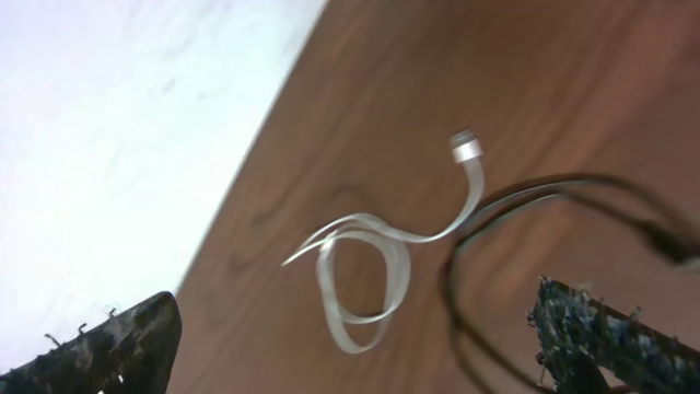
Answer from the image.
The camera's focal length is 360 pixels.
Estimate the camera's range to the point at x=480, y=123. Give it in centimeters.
approx. 31.3 cm
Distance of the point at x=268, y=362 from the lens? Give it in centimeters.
approx. 42.7 cm
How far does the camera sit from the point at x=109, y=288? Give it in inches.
approx. 18.2 in
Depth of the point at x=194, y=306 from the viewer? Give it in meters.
approx. 0.519 m
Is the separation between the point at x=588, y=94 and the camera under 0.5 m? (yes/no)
yes
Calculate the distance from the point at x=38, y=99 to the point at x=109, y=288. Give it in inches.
approx. 10.3 in
